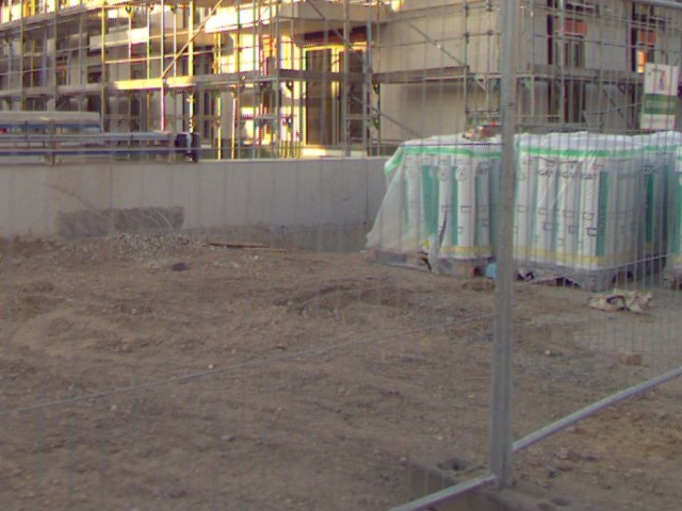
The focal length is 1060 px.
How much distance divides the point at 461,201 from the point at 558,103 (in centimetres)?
1153

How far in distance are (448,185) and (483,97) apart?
10186mm

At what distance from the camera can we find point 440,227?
9902 millimetres

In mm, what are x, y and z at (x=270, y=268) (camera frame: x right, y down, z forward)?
(-645, 119, 9679)

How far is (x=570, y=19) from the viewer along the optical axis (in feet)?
68.7

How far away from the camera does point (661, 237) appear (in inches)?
410

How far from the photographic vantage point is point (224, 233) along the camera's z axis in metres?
11.5

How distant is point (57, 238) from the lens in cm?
1029

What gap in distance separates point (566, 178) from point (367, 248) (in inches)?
87.5

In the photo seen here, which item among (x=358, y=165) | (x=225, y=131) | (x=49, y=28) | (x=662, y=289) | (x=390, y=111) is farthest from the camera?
(x=49, y=28)

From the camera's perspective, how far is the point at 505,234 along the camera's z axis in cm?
1001

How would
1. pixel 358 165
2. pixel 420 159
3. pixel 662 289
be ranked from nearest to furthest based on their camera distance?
pixel 662 289, pixel 420 159, pixel 358 165

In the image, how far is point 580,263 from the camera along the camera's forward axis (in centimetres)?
946

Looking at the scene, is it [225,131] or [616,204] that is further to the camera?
[225,131]

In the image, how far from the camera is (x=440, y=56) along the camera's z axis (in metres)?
20.3

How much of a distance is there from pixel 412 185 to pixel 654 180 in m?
2.03

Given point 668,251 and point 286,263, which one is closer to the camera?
point 286,263

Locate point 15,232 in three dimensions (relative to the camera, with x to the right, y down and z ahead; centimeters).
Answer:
(-313, -17, 1000)

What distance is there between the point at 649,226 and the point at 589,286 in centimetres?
123

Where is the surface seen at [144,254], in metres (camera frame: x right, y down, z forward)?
(-1.91, 0.02, 10.37)

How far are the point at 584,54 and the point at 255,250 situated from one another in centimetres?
1282

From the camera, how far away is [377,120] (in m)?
21.1

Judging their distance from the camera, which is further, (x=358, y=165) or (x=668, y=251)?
(x=358, y=165)
